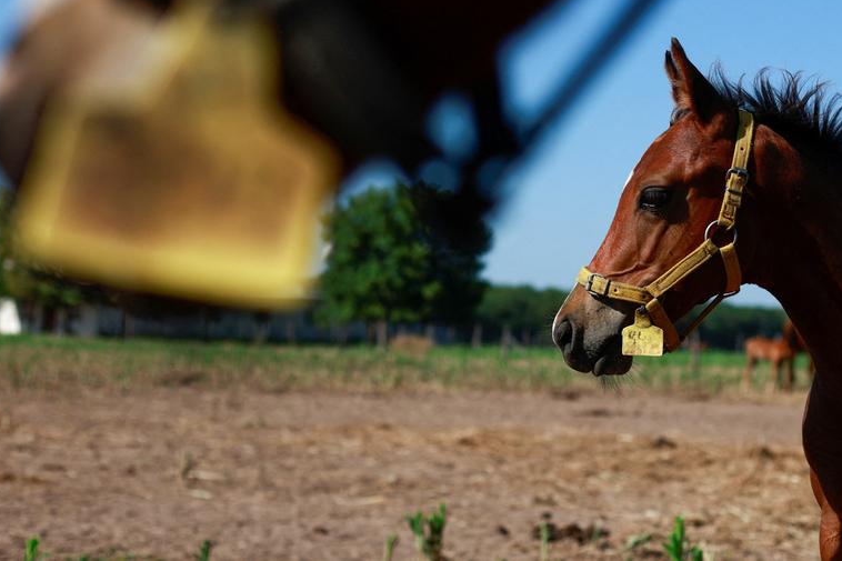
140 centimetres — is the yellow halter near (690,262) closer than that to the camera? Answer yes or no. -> no
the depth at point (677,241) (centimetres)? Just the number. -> 207.3
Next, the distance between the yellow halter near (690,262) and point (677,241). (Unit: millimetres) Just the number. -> 39
